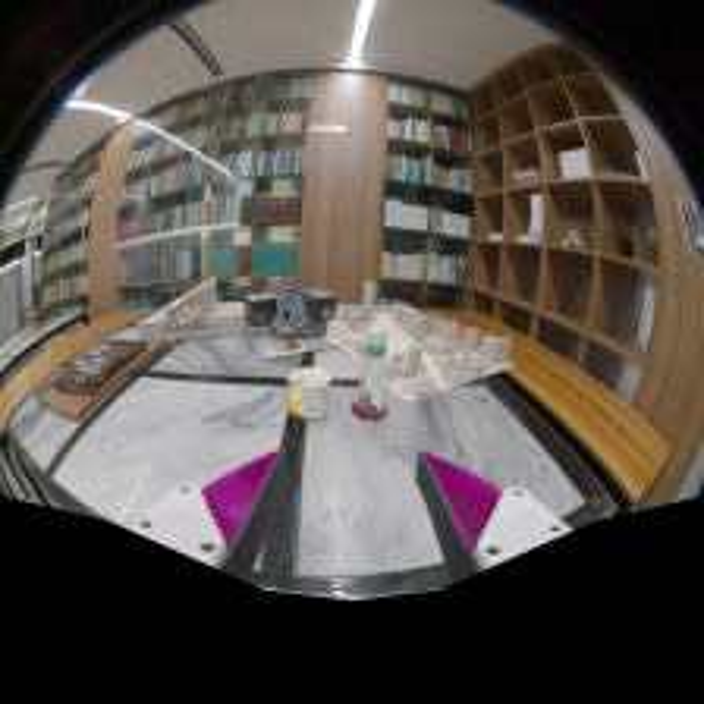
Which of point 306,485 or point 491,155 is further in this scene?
point 491,155

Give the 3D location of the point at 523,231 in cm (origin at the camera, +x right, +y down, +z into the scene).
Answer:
(152.4, -107.2, 192.1)

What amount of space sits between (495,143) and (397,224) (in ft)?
5.29

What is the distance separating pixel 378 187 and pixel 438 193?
0.85 meters

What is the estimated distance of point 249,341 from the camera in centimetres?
106.7

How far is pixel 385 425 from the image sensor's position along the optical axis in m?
0.61

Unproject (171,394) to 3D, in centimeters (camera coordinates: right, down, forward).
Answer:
(-51.0, 12.2, 64.4)

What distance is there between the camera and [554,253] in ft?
4.91

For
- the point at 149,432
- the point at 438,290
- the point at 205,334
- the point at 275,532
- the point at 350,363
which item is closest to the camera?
the point at 275,532

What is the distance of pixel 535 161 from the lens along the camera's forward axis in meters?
1.62

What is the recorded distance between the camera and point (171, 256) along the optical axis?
2.24 meters

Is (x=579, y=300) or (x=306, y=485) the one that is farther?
(x=579, y=300)

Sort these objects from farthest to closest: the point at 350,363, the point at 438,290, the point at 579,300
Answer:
the point at 438,290
the point at 579,300
the point at 350,363

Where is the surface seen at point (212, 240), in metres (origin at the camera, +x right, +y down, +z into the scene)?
(-1.365, -1.078, 2.268)

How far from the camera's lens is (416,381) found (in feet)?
2.67

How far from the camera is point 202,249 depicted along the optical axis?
2277 mm

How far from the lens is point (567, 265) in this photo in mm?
1548

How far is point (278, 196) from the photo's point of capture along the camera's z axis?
220.2cm

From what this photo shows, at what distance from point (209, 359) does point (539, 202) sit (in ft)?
7.34

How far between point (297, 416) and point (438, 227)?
2467 mm

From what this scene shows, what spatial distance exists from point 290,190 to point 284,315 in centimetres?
201.5

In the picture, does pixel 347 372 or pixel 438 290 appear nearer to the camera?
pixel 347 372

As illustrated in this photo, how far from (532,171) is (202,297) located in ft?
7.78
